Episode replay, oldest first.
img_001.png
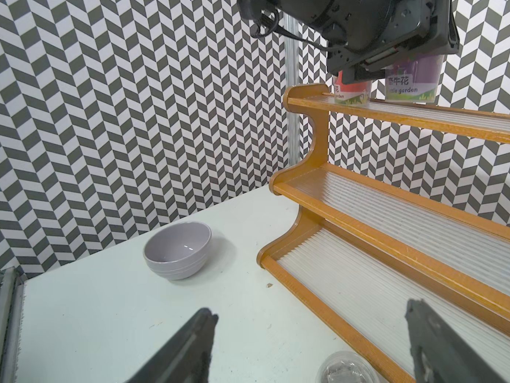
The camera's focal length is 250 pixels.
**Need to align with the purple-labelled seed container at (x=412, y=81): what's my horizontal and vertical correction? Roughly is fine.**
0.12 meters to the right, then 0.05 meters up

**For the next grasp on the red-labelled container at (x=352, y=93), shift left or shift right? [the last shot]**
Right

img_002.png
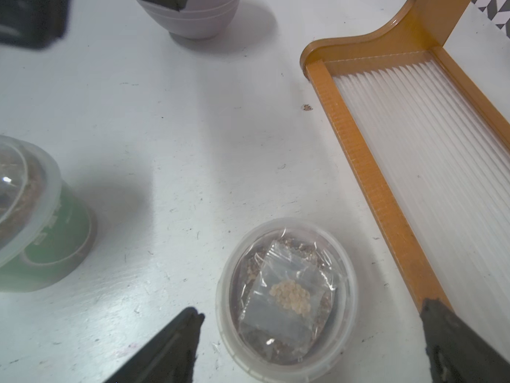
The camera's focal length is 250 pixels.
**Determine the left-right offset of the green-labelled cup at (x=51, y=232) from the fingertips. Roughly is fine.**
0.14 meters to the left

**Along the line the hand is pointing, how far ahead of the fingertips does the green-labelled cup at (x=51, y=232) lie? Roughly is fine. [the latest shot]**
0.05 meters

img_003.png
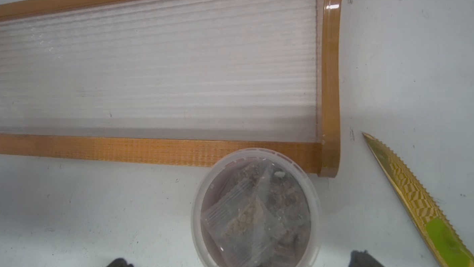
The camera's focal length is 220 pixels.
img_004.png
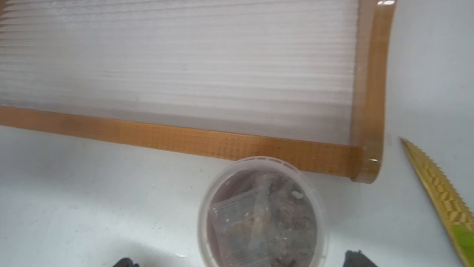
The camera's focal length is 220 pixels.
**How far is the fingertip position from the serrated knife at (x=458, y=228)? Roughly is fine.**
0.16 meters

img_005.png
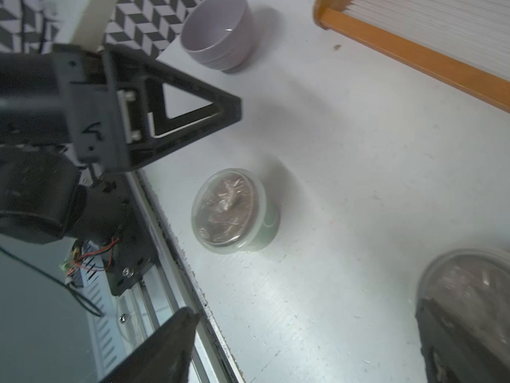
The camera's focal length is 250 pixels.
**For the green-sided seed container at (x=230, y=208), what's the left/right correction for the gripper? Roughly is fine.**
0.06 meters to the left

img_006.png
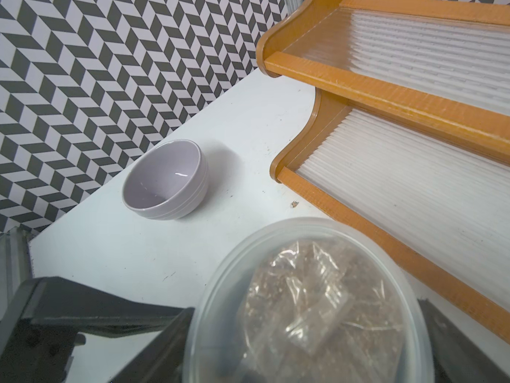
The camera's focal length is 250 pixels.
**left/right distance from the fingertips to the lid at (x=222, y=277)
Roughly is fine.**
0.03 meters to the left

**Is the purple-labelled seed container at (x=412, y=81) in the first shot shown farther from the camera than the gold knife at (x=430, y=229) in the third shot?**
Yes

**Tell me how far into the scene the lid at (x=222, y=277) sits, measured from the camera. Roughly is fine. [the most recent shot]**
0.09 meters

